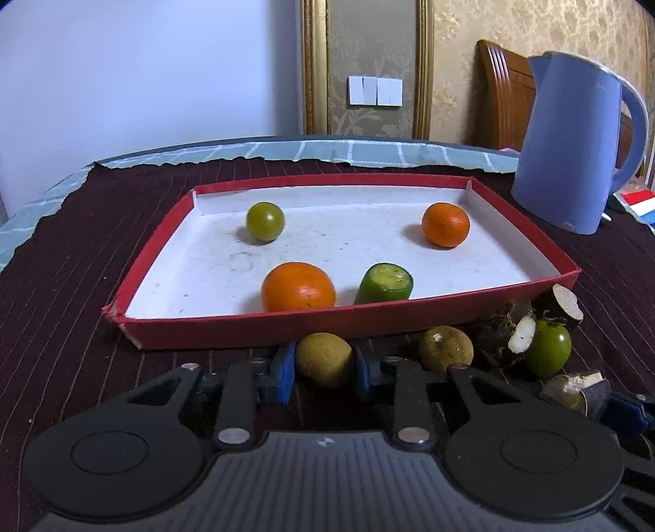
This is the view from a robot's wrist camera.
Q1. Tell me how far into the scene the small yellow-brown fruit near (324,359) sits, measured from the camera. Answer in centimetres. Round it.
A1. 13

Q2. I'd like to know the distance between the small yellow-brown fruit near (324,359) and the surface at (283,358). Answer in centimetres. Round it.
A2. 2

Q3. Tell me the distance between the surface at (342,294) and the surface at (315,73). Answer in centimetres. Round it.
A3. 75

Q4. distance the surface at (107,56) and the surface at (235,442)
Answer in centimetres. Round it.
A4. 110

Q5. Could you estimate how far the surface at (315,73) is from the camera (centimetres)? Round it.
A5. 71

